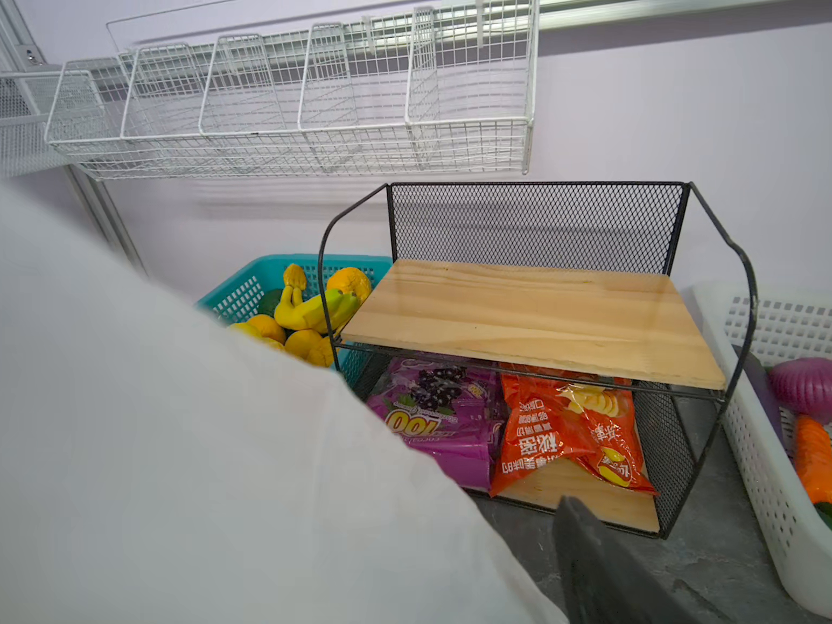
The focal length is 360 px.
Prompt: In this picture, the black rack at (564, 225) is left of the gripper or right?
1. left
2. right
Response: 2. right

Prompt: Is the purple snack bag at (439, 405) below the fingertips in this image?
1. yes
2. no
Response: 2. no

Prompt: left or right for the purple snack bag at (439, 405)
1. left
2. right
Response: 2. right

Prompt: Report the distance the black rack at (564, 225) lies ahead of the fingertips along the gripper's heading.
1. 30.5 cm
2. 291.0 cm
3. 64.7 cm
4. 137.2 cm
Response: 1. 30.5 cm

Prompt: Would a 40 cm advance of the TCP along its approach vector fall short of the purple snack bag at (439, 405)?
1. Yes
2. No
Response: 2. No

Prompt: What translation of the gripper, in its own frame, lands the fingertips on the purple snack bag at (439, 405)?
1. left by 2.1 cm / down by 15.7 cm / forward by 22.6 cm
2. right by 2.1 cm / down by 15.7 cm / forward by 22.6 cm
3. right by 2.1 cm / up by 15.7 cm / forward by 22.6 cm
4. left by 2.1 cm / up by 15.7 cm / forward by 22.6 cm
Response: 2. right by 2.1 cm / down by 15.7 cm / forward by 22.6 cm

